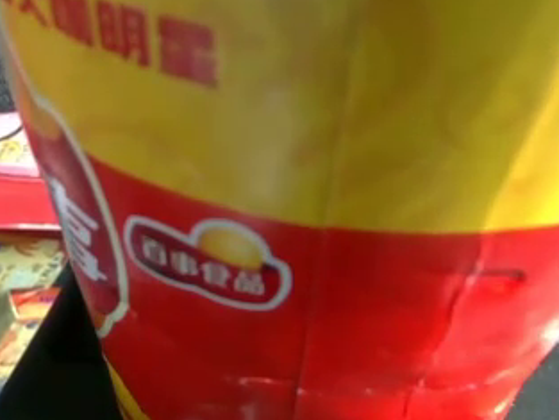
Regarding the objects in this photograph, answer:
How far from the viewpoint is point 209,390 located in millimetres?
64

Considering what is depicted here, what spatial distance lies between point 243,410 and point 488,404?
0.03 m

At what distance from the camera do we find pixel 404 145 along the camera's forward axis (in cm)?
4.3

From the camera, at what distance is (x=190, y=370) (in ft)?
0.20

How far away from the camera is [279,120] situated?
0.139 feet

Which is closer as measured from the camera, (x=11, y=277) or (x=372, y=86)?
(x=372, y=86)

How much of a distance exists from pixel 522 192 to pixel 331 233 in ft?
0.05

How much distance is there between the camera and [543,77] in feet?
0.13

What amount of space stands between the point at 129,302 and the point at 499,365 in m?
0.04

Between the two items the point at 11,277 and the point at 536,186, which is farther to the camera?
the point at 11,277

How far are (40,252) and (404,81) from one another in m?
0.72

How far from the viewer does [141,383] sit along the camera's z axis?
0.07 metres

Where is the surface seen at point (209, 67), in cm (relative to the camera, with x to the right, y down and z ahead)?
(-0.5, -1.0, 4.1)

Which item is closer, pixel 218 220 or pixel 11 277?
pixel 218 220

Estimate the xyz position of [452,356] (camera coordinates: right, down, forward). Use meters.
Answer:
(0.017, 0.014, 0.058)

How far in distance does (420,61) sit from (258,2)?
0.01 metres

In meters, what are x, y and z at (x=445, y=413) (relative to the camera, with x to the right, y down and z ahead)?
(0.018, 0.022, 0.066)

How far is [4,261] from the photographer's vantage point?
0.67 m

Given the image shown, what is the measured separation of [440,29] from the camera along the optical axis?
0.04 m

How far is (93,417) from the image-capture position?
0.08 meters
